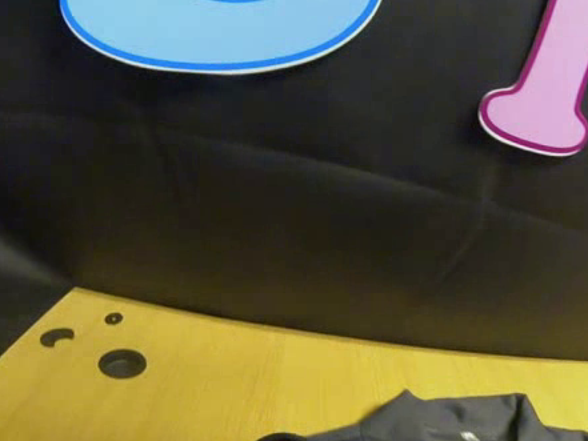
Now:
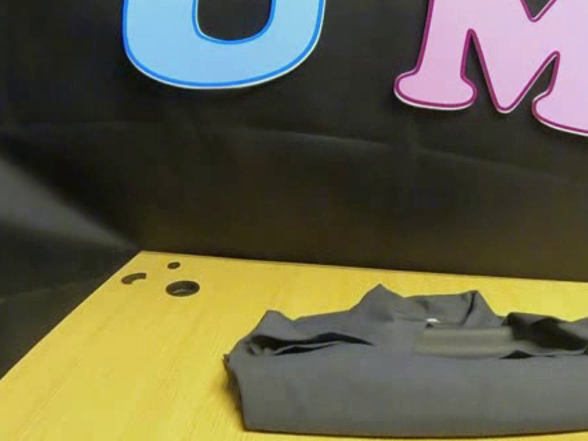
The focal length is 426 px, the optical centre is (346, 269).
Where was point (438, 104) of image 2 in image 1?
[534, 144]
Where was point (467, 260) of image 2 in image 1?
[501, 339]
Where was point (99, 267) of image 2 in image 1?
[20, 304]
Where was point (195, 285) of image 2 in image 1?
[143, 356]
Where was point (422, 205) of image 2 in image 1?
[471, 277]
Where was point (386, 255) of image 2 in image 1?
[403, 328]
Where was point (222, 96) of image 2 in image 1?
[208, 89]
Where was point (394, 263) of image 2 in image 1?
[410, 337]
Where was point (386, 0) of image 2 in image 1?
out of view
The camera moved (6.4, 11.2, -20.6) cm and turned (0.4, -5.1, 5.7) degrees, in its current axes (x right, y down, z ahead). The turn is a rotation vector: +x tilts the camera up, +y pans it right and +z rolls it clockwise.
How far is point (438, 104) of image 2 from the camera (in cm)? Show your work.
In image 1: (534, 144)
Lens distortion: too large to triangulate
Depth by eye ≈ 54.9 cm
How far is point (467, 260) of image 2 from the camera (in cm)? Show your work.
In image 1: (501, 339)
Lens distortion: too large to triangulate
Depth by eye ≈ 72.9 cm
